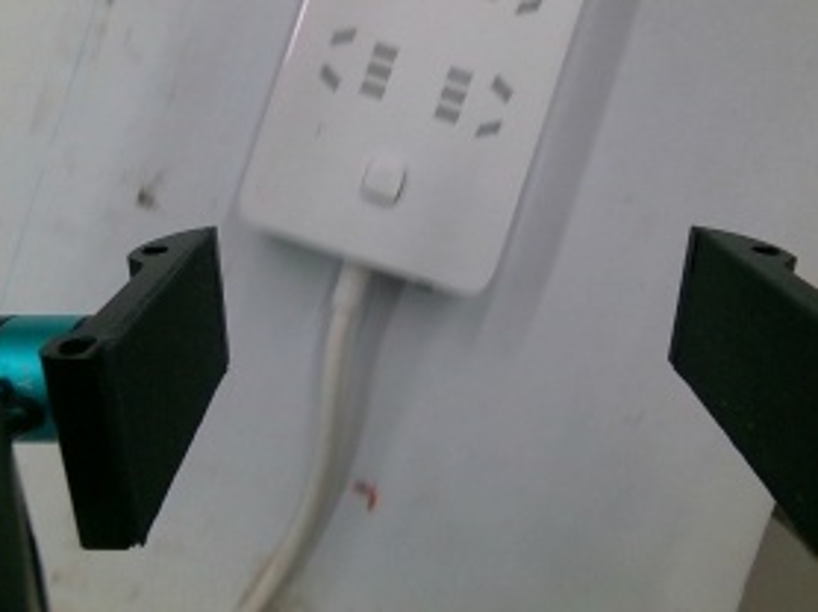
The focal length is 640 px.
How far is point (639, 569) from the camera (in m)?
0.237
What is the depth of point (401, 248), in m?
0.206
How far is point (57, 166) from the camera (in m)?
0.235
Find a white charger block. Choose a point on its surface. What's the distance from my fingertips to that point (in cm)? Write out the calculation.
Where the fingertips would meet: pixel (449, 301), depth ≈ 11.4 cm
White charger block: pixel (404, 116), depth ≈ 20.5 cm
Forward = object depth - fingertip depth = 20.5 - 11.4 = 9.1 cm
Right of the fingertips ≈ -0.6 cm
Down from the fingertips ≈ -5.3 cm
Distance = √(forward² + right² + down²) = √(9.1² + (-0.6)² + (-5.3)²) = 10.5 cm
